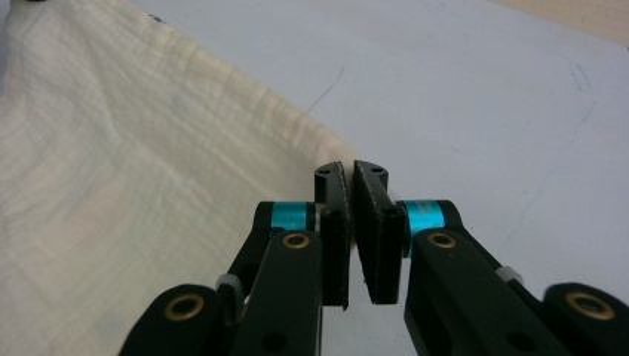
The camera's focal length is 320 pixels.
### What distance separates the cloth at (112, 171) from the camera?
It's 0.200 meters away.

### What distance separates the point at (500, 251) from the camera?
It's 0.148 meters away.

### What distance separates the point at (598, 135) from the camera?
It's 0.169 meters away.

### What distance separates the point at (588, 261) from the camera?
It's 0.141 meters away.

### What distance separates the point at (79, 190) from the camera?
It's 0.196 meters away.

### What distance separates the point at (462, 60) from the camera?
It's 0.206 meters away.

